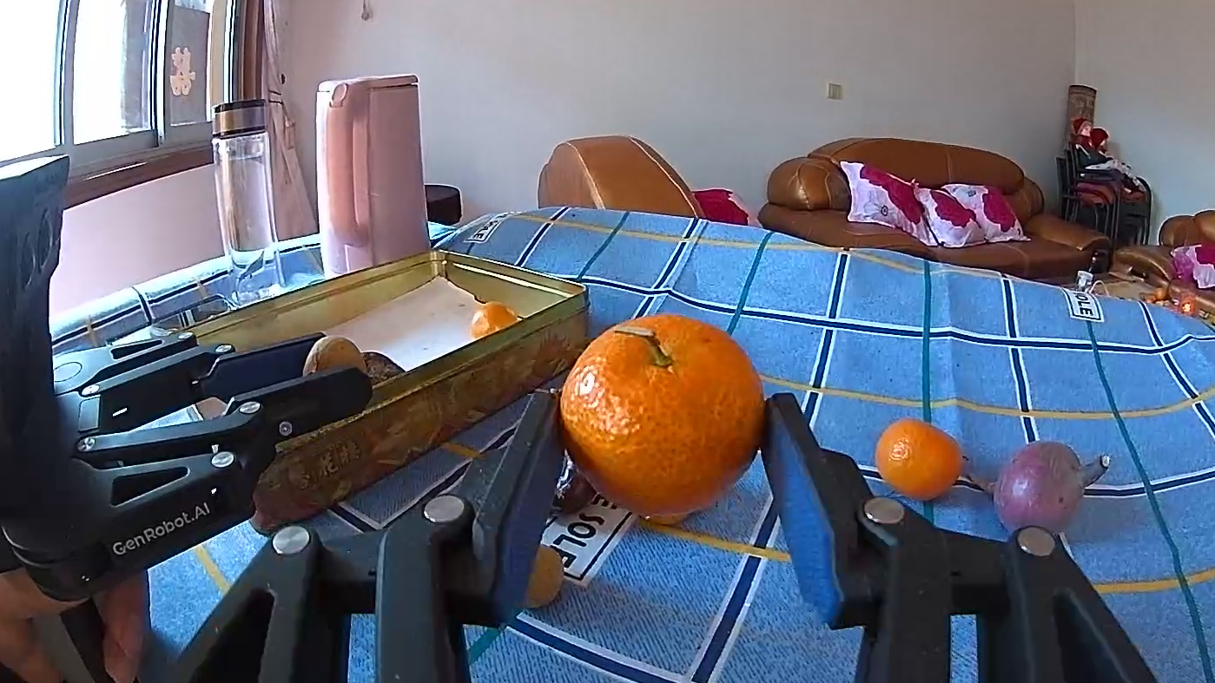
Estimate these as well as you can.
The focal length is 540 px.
Tallying items from right to left across the image, does the purple fruit located at (1039, 487) get tallied before the large orange located at (661, 423)? Answer: yes
One person says the large orange located at (661, 423) is left of the purple fruit located at (1039, 487) in the camera view; another says right. Which word did the mistaken person use: left or right? Answer: right
To make 'the purple fruit located at (1039, 487) is ___ the camera than the large orange located at (661, 423)' false, which would you put in the blank, closer to or farther from? Answer: closer to
